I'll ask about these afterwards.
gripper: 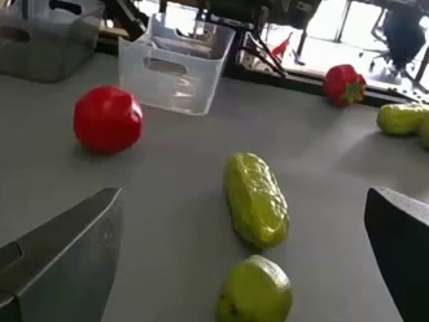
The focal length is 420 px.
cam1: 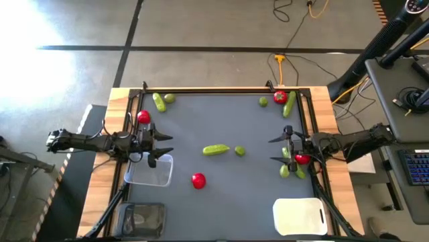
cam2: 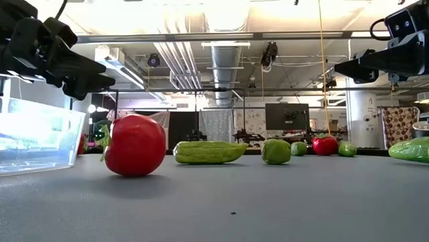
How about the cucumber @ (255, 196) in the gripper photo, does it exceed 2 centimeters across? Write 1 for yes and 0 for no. 1
